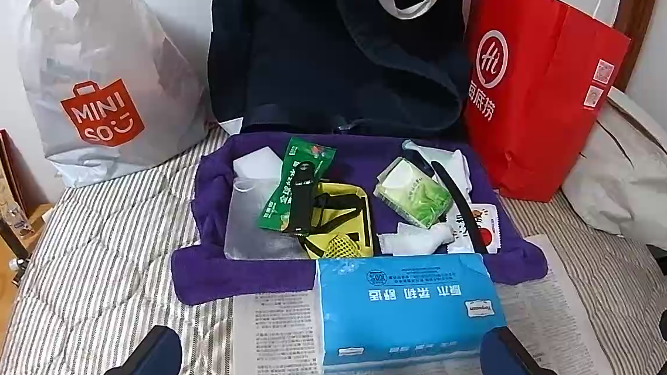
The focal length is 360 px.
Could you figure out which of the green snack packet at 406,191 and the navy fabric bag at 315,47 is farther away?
The navy fabric bag is the farther one.

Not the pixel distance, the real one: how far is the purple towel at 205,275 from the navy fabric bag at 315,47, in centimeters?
roughly 34.7 centimeters

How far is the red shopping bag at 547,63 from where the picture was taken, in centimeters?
It's roughly 32.3 centimeters from the lens.

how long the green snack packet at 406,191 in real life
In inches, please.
Approximately 3.2 inches.

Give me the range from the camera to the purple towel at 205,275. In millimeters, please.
It's 316 millimeters away.

